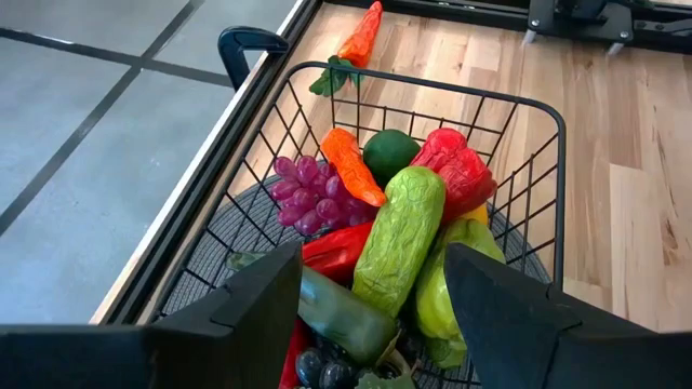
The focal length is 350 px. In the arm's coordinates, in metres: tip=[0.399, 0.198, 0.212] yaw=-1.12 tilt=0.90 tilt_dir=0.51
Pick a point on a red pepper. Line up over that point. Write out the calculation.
Red pepper: at (446, 156)
Spot straight below the gripper: (381, 328)
Offset right in the image ≈ 0.056 m
Offset up in the image ≈ 0.124 m
Image right, in the arm's axes = (cos(yaw), sin(yaw)) = (cos(-1.12), sin(-1.12)) = (0.436, -0.900)
Image up, in the arm's axes = (-sin(yaw), cos(yaw)) = (0.900, 0.436)
Move = offset right × image right + offset up × image up = 0.056 × (0.436, -0.900) + 0.124 × (0.900, 0.436) = (0.136, 0.004) m
Goal = tip + move = (0.399, 0.198) + (0.136, 0.004) = (0.535, 0.202) m
Distance to move = √(0.136² + 0.004²) = 0.136 m
Already lined up (within 0.02 m)? 0.136 ≥ 0.02, so no
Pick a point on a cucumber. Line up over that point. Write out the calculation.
Cucumber: at (409, 215)
Spot straight below the gripper: (381, 328)
Offset right in the image ≈ 0.021 m
Offset up in the image ≈ 0.070 m
Image right, in the arm's axes = (cos(yaw), sin(yaw)) = (cos(-1.12), sin(-1.12)) = (0.436, -0.900)
Image up, in the arm's axes = (-sin(yaw), cos(yaw)) = (0.900, 0.436)
Move = offset right × image right + offset up × image up = 0.021 × (0.436, -0.900) + 0.070 × (0.900, 0.436) = (0.072, 0.012) m
Goal = tip + move = (0.399, 0.198) + (0.072, 0.012) = (0.471, 0.210) m
Distance to move = √(0.072² + 0.012²) = 0.073 m
Already lined up (within 0.02 m)? 0.073 ≥ 0.02, so no
